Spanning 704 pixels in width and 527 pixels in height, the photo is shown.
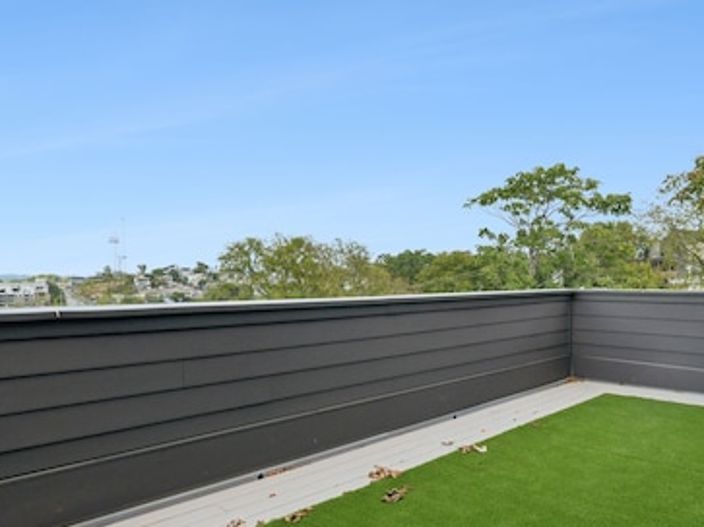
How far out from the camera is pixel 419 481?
10.4 feet

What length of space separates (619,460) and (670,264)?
21.4 feet

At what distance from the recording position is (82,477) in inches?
105

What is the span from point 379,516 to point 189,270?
70.3 inches

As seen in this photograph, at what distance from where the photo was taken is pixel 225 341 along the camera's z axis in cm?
320

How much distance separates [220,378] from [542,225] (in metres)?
7.79

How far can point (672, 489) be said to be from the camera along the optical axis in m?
2.98

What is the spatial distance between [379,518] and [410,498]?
0.28m

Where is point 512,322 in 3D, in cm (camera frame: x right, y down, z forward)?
(140, 52, 524)

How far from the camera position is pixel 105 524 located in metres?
2.70

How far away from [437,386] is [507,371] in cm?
97

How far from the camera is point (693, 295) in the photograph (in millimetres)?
5344

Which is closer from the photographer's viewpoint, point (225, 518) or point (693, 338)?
point (225, 518)

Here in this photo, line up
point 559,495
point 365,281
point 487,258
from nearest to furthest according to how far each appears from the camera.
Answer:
1. point 559,495
2. point 365,281
3. point 487,258

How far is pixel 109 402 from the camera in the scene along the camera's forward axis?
109 inches

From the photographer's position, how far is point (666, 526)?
100 inches

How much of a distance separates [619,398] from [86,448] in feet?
13.8

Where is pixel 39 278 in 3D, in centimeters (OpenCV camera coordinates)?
(-140, 7, 283)

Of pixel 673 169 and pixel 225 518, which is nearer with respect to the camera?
pixel 225 518

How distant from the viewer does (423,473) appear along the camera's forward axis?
3.29 meters

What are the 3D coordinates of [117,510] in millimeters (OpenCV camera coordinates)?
(-1052, 1117, 2772)

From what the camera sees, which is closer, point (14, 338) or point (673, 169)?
point (14, 338)

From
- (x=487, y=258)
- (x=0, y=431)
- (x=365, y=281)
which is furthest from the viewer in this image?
(x=487, y=258)
